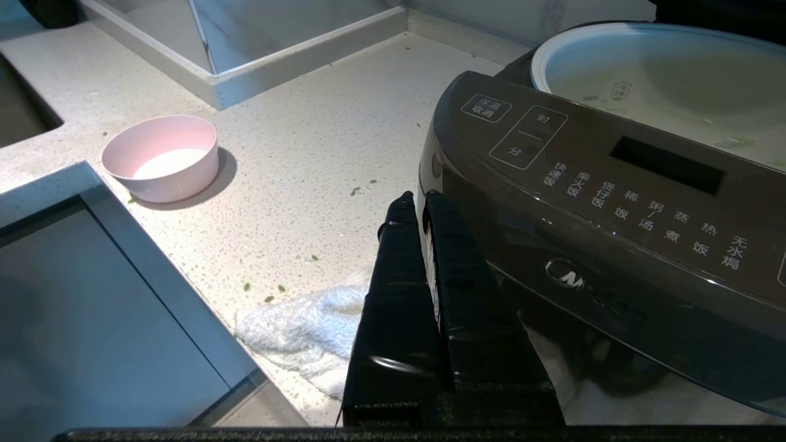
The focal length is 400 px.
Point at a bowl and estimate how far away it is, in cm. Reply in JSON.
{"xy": [159, 157], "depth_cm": 47.8}
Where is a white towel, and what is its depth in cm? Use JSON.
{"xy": [298, 332], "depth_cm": 29.8}
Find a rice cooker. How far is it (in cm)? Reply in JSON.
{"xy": [604, 152], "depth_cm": 17.1}
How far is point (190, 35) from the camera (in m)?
0.523
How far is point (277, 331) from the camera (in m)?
0.304
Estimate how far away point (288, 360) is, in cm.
30.7
